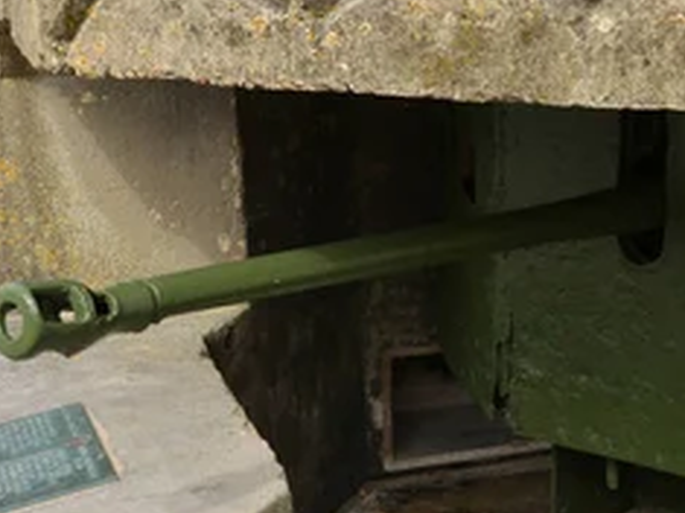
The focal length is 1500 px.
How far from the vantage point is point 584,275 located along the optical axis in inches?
138

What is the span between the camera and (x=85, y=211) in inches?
147

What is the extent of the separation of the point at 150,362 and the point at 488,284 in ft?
2.93

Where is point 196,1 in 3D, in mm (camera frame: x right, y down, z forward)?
(-243, -430, 2602)

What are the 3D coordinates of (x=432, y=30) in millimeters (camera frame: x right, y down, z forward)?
(146, -361, 2417)

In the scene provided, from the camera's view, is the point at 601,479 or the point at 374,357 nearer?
the point at 601,479

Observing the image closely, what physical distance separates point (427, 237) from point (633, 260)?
74cm

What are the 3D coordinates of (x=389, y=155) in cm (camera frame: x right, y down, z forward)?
(14, -30, 450)

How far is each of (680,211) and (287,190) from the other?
1145mm

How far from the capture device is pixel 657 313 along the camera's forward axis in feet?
11.1

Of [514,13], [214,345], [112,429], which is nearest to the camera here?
[514,13]

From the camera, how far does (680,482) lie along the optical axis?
12.8ft

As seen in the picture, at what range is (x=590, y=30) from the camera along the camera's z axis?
2309 mm

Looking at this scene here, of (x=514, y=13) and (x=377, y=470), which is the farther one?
(x=377, y=470)

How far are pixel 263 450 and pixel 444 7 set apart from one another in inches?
35.3

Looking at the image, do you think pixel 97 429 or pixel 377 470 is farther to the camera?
pixel 377 470

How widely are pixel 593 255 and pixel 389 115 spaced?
1212 millimetres

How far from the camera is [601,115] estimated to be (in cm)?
346

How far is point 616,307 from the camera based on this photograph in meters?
3.47

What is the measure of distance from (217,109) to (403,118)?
1.03m

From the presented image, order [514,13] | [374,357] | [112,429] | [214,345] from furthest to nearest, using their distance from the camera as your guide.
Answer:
[374,357] → [214,345] → [112,429] → [514,13]

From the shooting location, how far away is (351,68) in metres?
2.50

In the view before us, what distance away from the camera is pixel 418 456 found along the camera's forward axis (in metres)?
4.88
